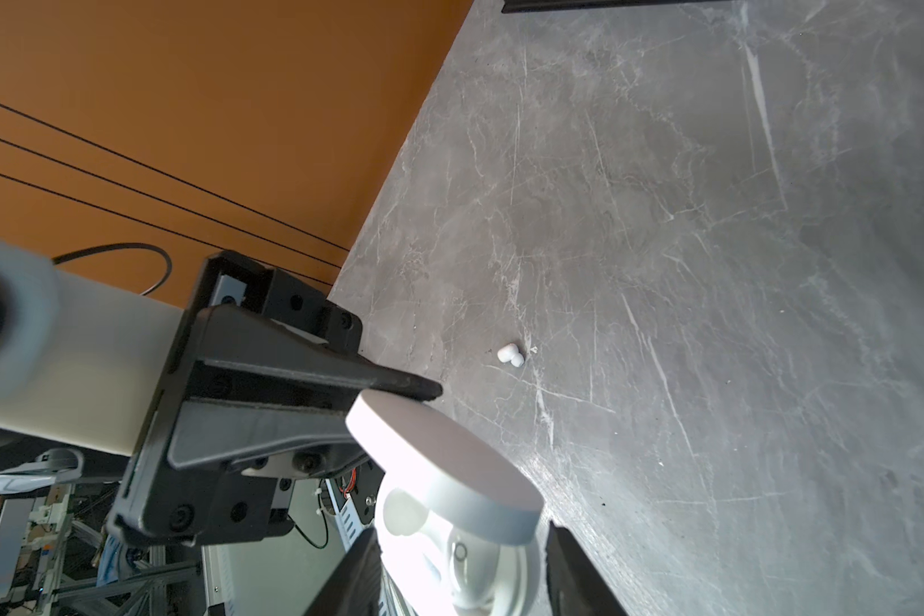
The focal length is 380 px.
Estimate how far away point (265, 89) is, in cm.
52.6
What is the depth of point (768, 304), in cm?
25.0
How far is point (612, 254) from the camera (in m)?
0.328
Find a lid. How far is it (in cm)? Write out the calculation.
Position in the image: (433, 456)
Edges: (356, 401), (535, 533)
Size in pixels = √((535 − 356)² + (533 − 401)²) = 222 px
Real size ≈ 5.2 cm
Depth = focal length × real size / size in pixels = 380 × 5.2 / 222 = 8.9 cm
